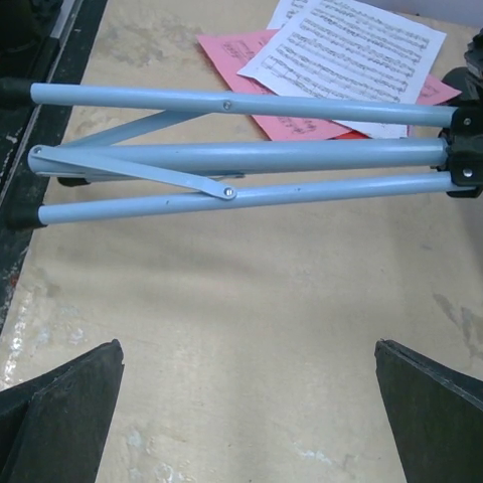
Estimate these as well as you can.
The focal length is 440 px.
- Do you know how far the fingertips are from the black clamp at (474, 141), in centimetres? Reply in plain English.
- Estimated at 21 cm.
